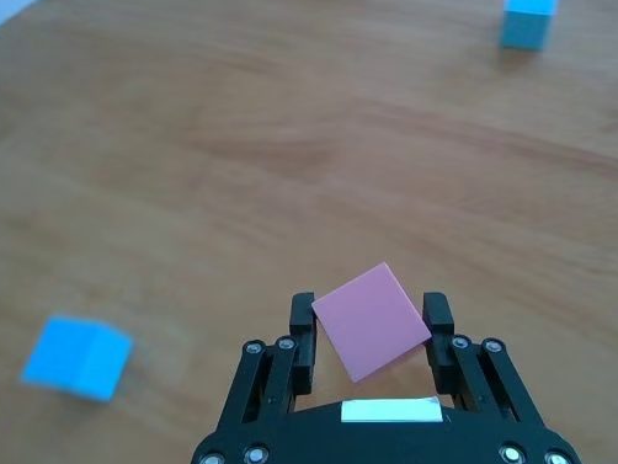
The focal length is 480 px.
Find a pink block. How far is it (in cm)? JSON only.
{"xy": [368, 318], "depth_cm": 16.5}
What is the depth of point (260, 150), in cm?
31.6
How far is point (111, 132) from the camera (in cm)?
34.3
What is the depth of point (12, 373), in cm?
25.5
